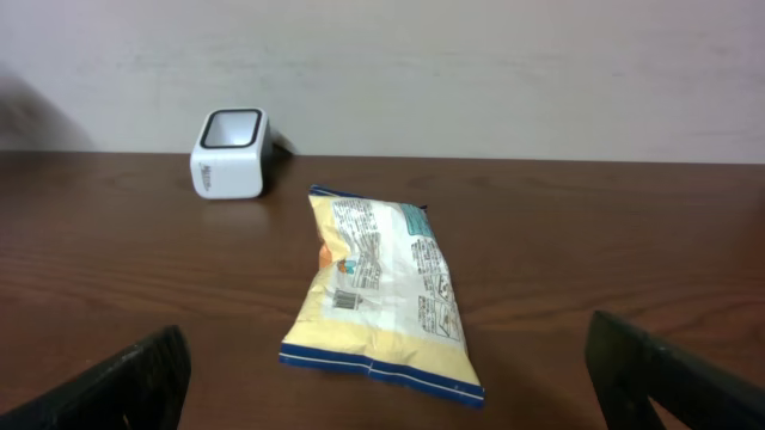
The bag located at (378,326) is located 157 mm from the end effector's fingertips.
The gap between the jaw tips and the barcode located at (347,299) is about 176 mm.
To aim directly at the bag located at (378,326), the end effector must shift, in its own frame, down.
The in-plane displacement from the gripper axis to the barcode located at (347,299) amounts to 23 mm to the left and 94 mm down.
